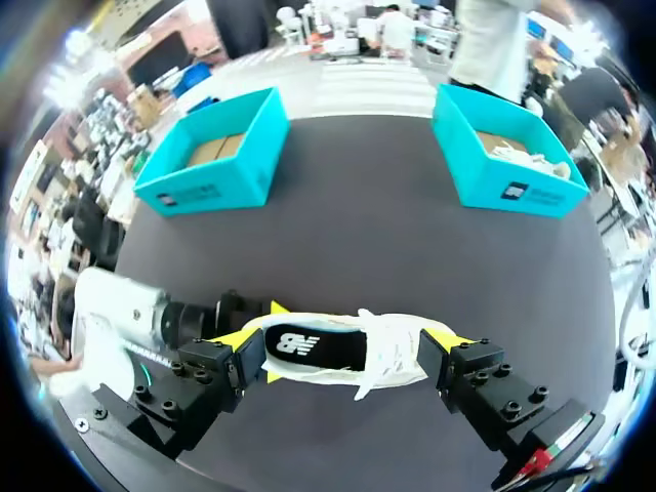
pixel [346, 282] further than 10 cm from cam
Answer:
Yep.
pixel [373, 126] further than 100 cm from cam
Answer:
Nope.
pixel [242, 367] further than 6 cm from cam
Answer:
Yep.
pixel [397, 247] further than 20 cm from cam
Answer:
Yep.
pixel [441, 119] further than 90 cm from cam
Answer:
Nope.
